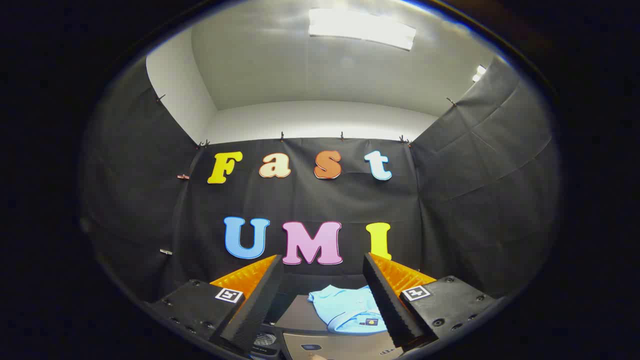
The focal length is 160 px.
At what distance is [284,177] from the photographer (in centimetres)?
114.5

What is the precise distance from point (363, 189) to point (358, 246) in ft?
1.451

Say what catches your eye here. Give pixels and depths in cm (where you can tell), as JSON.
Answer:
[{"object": "bright lamp", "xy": [361, 28]}, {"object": "light blue garment", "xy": [347, 310]}, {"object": "white ceiling", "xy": [320, 80], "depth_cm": 179.1}]

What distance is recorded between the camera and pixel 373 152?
128.4cm

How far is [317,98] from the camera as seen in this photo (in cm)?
212.6

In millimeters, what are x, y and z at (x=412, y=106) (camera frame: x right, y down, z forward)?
(1483, -1542, 2135)

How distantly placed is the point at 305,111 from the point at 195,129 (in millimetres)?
1645

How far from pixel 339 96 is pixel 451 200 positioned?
85.07 inches

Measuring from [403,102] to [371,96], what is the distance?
1.835ft

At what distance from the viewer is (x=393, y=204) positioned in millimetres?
1054

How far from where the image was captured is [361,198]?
1073mm

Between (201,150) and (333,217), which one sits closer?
(333,217)

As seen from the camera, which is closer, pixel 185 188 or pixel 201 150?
pixel 185 188

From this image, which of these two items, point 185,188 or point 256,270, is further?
point 185,188

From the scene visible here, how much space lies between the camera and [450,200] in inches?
31.52

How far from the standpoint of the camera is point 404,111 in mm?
2259

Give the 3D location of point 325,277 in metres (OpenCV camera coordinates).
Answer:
(0.007, 0.598, 0.804)

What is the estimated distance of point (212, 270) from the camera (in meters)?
0.746
